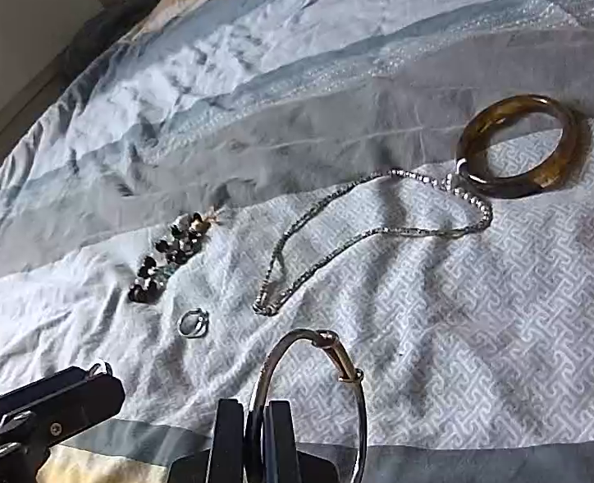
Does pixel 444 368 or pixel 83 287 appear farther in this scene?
pixel 83 287

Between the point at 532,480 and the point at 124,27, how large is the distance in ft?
6.52

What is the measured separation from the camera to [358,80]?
17.40 inches

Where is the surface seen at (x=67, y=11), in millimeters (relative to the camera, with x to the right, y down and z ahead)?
(-969, -1026, 1885)

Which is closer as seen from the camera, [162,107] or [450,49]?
[450,49]

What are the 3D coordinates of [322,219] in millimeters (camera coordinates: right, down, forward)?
(16, -14, 323)

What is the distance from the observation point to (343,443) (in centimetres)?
20.9

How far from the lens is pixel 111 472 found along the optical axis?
0.25 metres

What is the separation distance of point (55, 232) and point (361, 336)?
1.583 ft

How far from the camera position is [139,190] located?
20.46 inches

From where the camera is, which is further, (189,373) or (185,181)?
(185,181)

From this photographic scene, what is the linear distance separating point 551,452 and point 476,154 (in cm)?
18.2

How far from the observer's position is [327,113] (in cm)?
41.9

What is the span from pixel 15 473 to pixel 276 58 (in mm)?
573

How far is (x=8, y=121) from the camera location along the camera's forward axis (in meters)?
1.63

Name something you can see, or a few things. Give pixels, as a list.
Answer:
- large silver bangle (353, 378)

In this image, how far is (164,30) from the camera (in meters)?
1.24

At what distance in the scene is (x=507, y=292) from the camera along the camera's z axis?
21.5 centimetres
